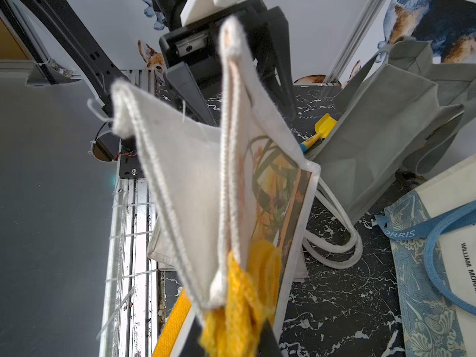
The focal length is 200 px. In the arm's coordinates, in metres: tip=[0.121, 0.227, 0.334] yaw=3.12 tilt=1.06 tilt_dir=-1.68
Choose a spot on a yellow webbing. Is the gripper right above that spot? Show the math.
Yellow webbing: pixel (241, 293)
Going straight down, the gripper lands at: (208, 316)
Gap right in the image ~ -0.004 m
Gap up in the image ~ -0.003 m
Image right, in the arm's axes = (cos(yaw), sin(yaw)) = (cos(3.12), sin(3.12)) = (-1.000, 0.022)
Image up, in the arm's axes = (-sin(yaw), cos(yaw)) = (-0.022, -1.000)
Move = gap right * image right + gap up * image up = -0.004 * (-1.000, 0.022) + (-0.003) * (-0.022, -1.000) = (0.004, 0.003) m
New position = tip + move = (0.121, 0.227) + (0.004, 0.003) = (0.125, 0.230) m
Length of the move = sqrt(0.004**2 + 0.003**2) = 0.005 m
Lined up (within 0.02 m)? 0.005 < 0.02, so yes
